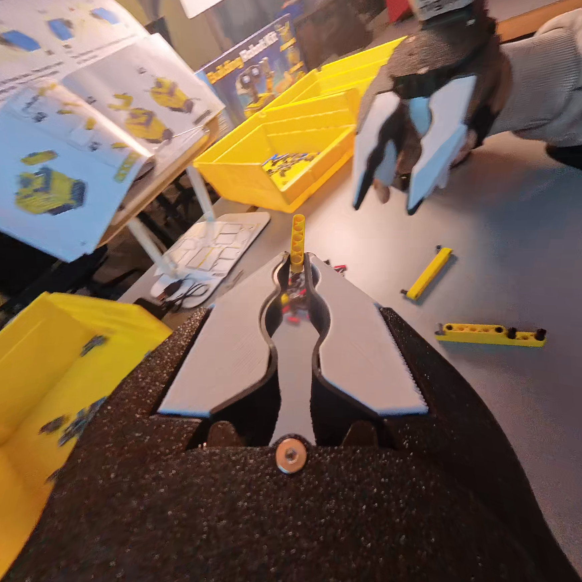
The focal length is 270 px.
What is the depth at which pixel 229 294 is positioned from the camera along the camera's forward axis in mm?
105

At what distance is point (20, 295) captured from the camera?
1.677m

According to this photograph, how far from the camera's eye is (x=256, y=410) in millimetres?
71

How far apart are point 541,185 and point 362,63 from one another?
52.4cm

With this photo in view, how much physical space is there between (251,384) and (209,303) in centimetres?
35.5

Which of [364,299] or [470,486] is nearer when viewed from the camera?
[470,486]

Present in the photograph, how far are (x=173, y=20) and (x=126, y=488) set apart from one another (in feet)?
2.668

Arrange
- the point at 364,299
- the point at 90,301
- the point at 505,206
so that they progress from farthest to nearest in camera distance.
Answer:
the point at 90,301, the point at 505,206, the point at 364,299

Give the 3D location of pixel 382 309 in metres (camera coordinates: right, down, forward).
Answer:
(0.033, 0.007, 0.095)

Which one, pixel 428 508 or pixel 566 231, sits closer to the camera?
pixel 428 508

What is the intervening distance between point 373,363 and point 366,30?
131.8cm

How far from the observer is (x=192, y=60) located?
0.586 m

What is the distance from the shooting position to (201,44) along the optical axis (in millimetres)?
583

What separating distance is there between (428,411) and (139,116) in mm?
464

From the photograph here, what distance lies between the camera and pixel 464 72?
7.27 inches

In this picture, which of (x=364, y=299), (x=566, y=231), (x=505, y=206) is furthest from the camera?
(x=505, y=206)

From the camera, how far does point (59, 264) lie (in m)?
1.757

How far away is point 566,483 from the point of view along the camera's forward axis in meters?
0.148

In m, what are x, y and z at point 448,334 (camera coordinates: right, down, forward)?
(0.128, 0.036, 0.215)

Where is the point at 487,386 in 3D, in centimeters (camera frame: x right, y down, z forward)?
(14.3, 6.9, 19.2)

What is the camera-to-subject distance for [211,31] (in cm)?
58.2

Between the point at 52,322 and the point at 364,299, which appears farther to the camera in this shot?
the point at 52,322

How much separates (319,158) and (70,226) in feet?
1.163
